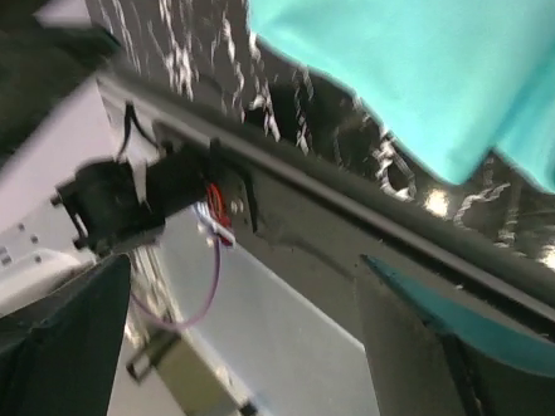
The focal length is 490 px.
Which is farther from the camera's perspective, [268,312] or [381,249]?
[268,312]

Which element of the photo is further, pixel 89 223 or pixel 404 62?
pixel 89 223

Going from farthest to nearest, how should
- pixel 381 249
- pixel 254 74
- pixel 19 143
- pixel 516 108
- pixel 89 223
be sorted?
pixel 89 223 > pixel 254 74 > pixel 381 249 > pixel 516 108 > pixel 19 143

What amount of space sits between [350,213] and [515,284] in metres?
0.122

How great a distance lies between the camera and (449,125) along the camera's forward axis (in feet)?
0.744

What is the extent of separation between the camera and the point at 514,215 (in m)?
0.250

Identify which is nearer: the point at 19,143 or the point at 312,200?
the point at 19,143

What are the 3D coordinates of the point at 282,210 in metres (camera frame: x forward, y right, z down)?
(0.438, 0.004, 0.002)

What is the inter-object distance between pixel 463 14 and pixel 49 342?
19.2cm

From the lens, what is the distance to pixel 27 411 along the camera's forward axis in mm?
79

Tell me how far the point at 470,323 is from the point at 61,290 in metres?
0.088

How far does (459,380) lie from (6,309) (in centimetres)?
46.3

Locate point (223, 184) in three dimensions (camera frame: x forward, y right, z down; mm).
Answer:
(499, -55, -24)

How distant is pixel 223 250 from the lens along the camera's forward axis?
60.2 cm

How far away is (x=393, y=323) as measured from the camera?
117mm

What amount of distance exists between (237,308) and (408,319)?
1.869ft

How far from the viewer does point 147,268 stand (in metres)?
1.012

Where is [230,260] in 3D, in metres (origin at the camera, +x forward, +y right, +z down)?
(0.597, -0.057, 0.064)

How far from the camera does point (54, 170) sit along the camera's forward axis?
76.2 centimetres

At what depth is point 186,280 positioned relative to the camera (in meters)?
0.809

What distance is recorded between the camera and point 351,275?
392mm

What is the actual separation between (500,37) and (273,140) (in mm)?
225

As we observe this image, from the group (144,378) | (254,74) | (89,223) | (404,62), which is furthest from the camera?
(144,378)
